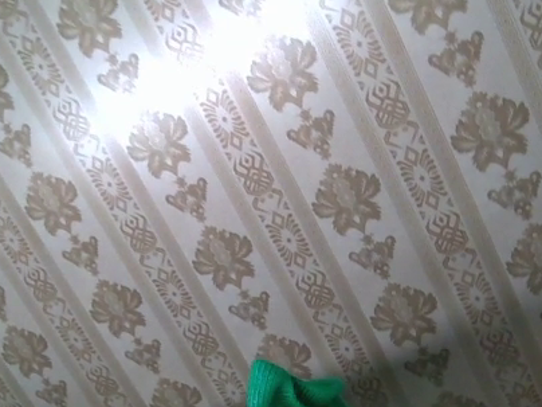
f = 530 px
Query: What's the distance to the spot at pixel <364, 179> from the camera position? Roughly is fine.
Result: ~51 centimeters
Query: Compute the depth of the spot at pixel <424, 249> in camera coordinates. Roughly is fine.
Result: ~52 centimeters
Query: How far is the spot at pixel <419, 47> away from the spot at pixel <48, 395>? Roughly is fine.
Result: ~57 centimeters
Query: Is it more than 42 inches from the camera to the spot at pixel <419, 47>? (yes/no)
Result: no
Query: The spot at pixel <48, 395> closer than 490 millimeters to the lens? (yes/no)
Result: no
